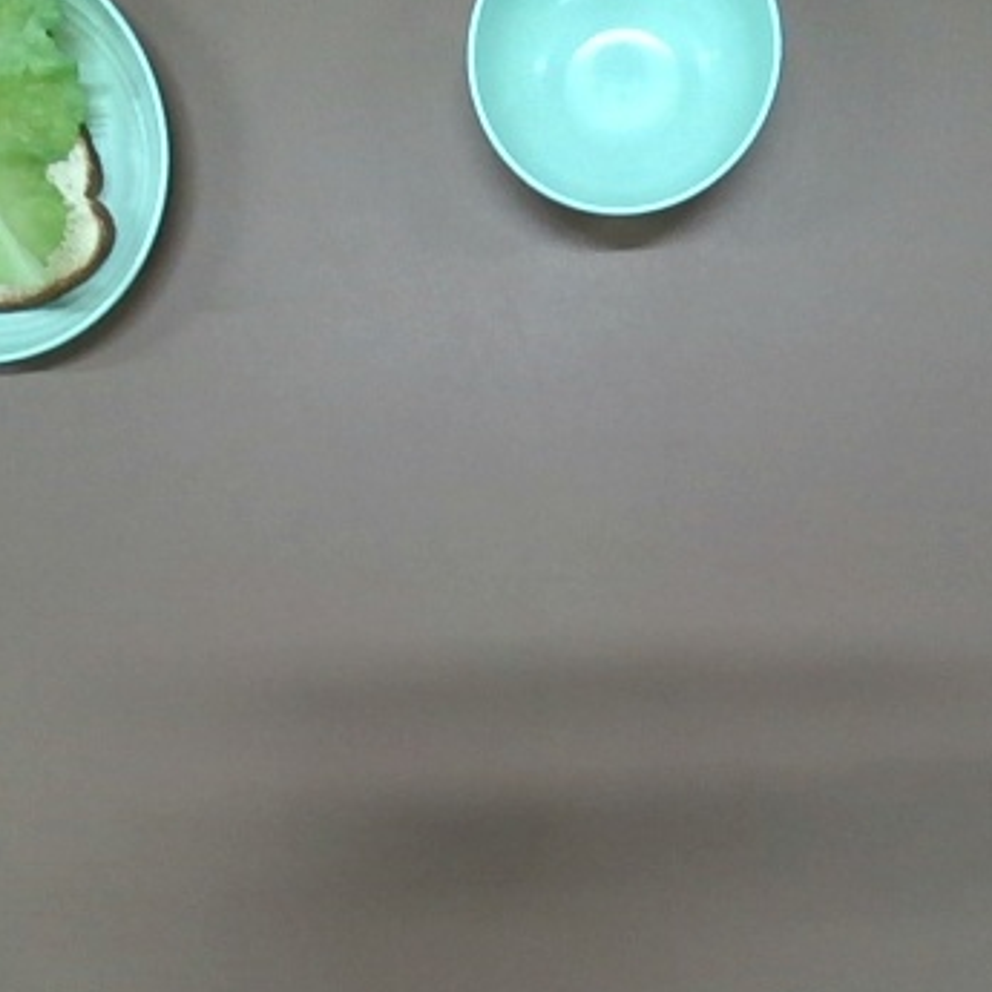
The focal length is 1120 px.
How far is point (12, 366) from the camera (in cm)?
56.5
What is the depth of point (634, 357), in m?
0.552
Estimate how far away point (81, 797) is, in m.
0.600
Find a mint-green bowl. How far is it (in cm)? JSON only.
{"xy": [628, 35], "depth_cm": 51.8}
